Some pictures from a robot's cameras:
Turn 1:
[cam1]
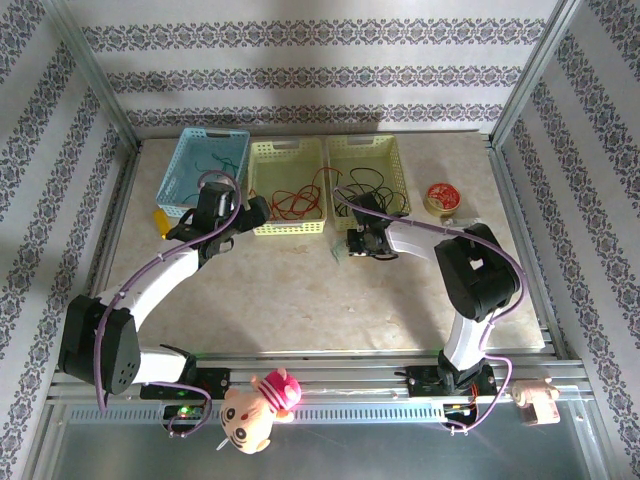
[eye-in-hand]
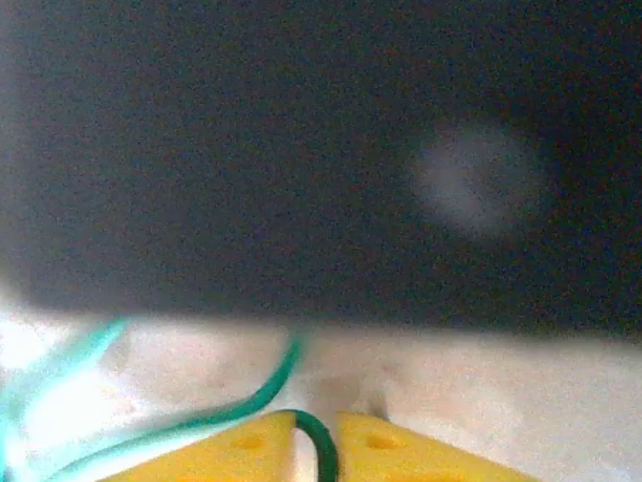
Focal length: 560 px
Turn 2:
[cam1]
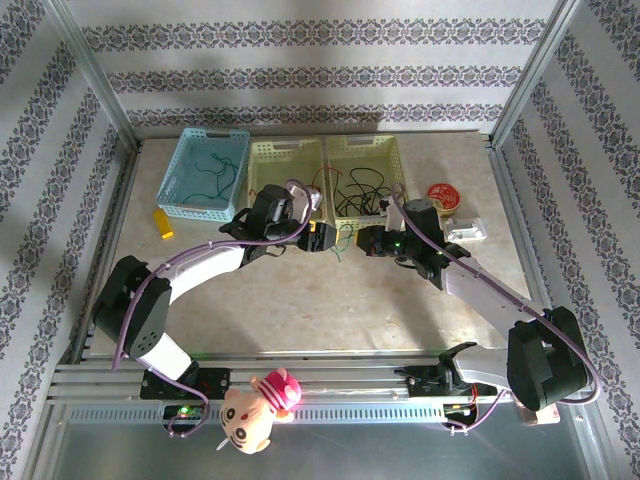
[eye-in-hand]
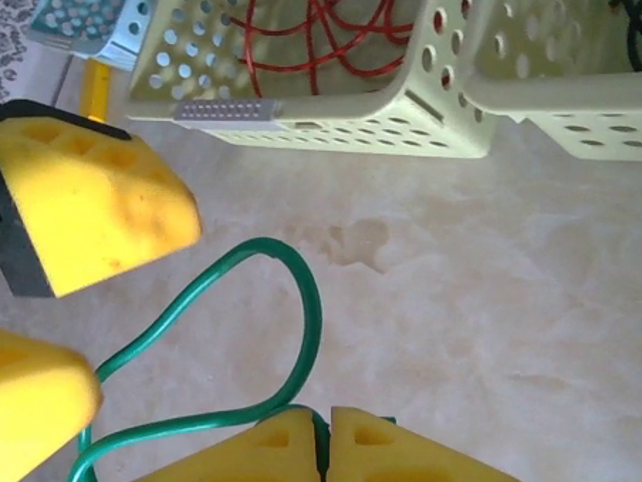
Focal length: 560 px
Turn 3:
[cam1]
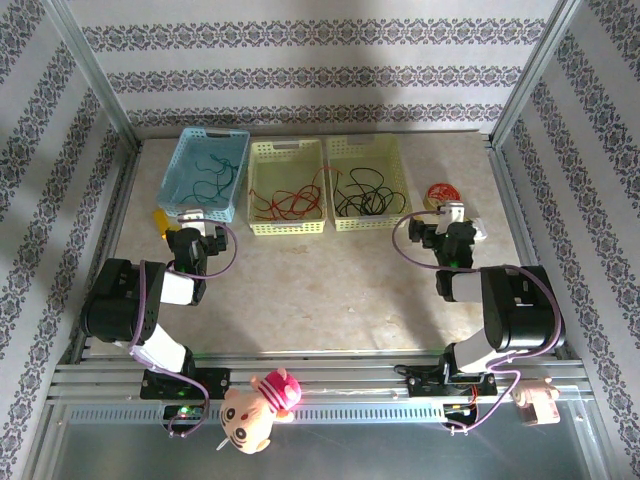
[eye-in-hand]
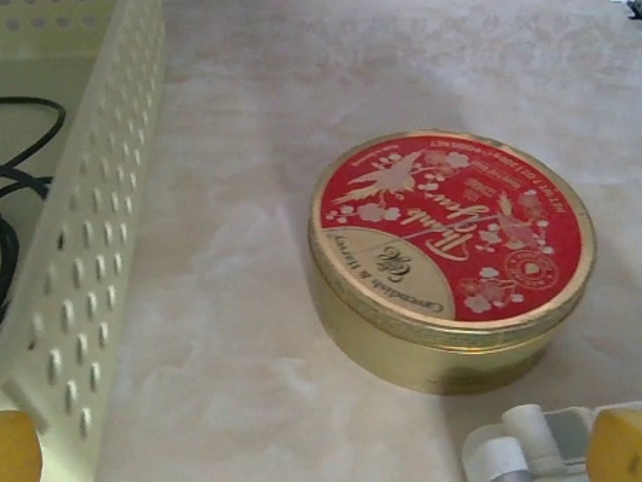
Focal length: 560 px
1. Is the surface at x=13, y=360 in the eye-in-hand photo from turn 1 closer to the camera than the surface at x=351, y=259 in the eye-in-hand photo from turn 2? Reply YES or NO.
YES.
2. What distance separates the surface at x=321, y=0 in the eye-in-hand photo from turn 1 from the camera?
Roughly 9.0 centimetres.
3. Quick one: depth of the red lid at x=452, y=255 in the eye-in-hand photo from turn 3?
Roughly 18.4 centimetres.
